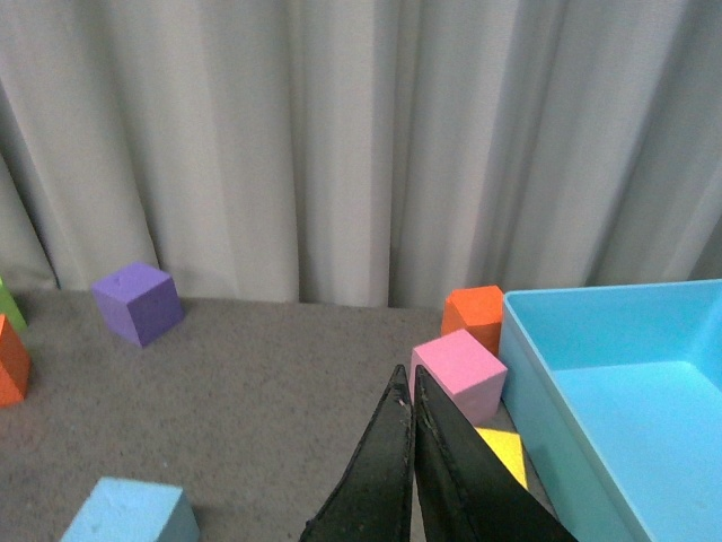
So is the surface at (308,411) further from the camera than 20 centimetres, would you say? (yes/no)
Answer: yes
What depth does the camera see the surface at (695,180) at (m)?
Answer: 0.480
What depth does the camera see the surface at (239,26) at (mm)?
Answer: 391
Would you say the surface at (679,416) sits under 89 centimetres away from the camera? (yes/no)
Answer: yes
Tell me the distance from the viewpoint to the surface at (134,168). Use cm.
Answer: 49.0
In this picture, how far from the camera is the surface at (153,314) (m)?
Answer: 0.481
